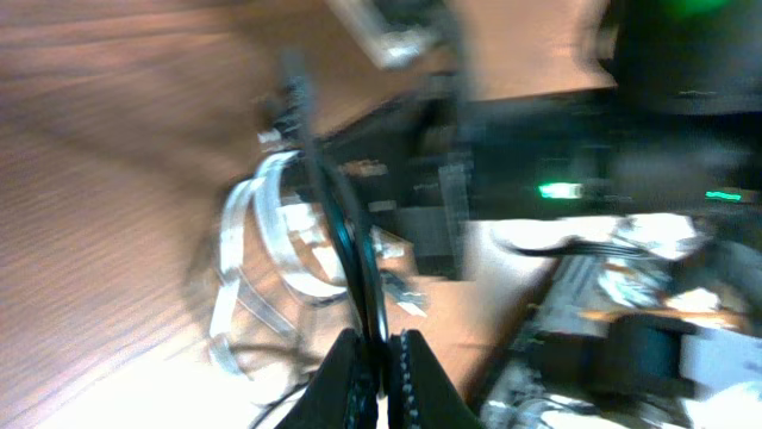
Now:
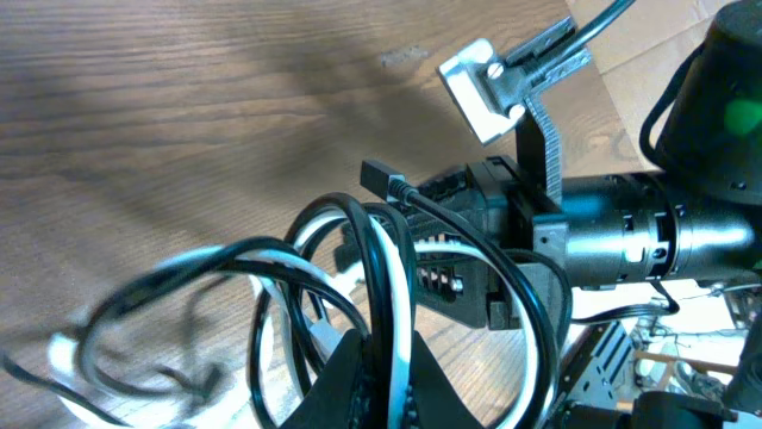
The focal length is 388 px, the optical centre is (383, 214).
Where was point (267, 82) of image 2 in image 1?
out of view
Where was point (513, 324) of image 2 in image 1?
[457, 276]
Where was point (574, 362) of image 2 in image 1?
[543, 290]
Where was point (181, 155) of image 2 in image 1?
[27, 95]
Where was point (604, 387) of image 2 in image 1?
[567, 310]
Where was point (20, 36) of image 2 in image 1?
out of view
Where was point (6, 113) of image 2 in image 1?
out of view
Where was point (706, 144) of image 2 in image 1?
moved
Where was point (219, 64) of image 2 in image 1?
out of view
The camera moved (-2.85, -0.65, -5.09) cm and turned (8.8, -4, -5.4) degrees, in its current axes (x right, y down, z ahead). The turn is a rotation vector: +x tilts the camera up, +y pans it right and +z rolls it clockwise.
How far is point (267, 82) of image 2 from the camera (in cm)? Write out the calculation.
Same point in image 1: out of view, so can't triangulate
Depth ~ 35.1 cm
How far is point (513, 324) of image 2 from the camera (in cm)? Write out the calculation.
Same point in image 1: (457, 276)
Lens distortion: small
Corrected for the turn = (457, 276) rotated by (-8.8, 4, 5.4) degrees = (480, 349)
Parallax in x = 480 - 513 = -33 px
Pixels from centre = 480 - 383 = 97 px
Depth = (focal length * move right - pixels from centre * move ahead) / parallax = (388 * (-2.85) - 97 * (-5.09)) / (-33) = (-1105.8 - (-493.73)) / (-33) = -612.07 / (-33) = 18.5 cm
